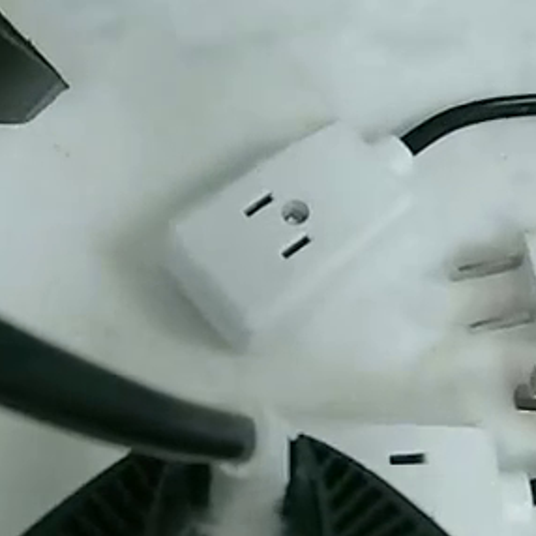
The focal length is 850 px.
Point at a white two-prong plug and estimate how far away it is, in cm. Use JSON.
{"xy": [238, 535], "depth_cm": 12.3}
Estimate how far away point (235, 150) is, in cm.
20.9
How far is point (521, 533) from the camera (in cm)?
17.9
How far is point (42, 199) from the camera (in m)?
0.201
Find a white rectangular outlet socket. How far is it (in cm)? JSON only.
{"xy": [285, 233], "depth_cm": 17.3}
